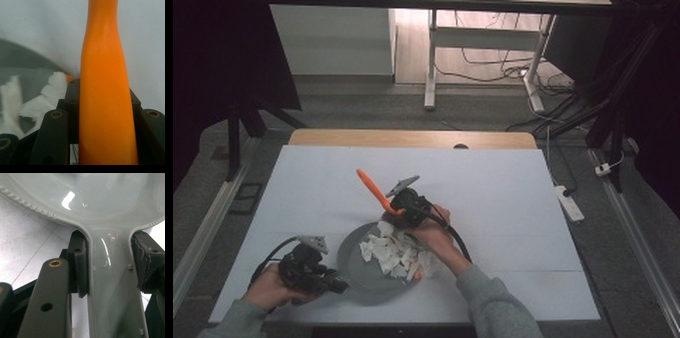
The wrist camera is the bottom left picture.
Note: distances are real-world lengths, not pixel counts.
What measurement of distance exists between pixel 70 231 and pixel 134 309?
0.074 metres

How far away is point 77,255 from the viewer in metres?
0.082

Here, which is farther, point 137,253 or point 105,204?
point 105,204

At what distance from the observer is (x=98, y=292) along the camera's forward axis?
0.284 ft

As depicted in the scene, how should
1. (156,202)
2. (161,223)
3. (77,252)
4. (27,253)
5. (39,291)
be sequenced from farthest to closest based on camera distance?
(161,223) → (156,202) → (27,253) → (77,252) → (39,291)

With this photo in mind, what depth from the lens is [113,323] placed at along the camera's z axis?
3.17 inches

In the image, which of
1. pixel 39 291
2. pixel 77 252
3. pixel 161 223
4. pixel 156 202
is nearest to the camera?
pixel 39 291

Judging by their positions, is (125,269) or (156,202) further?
(156,202)

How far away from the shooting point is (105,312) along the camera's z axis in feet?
0.272

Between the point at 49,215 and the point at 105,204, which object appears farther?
the point at 105,204

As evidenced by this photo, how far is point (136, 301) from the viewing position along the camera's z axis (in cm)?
8.3

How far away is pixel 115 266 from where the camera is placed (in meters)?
0.093

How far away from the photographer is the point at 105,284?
8.9 cm

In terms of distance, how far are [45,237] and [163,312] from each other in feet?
0.313

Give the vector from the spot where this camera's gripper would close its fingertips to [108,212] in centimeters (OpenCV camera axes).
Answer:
(0.6, -3.3, 2.4)

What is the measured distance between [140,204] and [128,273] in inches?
3.28

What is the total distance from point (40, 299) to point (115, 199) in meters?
0.113

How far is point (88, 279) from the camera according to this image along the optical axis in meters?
0.090

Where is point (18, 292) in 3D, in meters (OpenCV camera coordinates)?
(-0.030, 0.017, 0.074)

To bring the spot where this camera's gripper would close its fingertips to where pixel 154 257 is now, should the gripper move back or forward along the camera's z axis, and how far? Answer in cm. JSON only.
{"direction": "back", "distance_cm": 3.0}

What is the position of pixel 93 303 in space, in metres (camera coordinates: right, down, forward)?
(0.006, 0.027, 0.084)

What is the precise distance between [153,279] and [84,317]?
0.063 m

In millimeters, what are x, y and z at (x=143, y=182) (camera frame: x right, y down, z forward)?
(63, -76, 148)

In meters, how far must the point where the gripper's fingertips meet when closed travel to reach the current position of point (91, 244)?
0.015

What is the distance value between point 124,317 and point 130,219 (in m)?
0.082

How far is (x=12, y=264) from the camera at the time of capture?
11.0 centimetres

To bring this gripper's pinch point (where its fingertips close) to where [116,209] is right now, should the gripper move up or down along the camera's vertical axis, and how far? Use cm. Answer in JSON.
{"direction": "up", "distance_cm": 3.8}
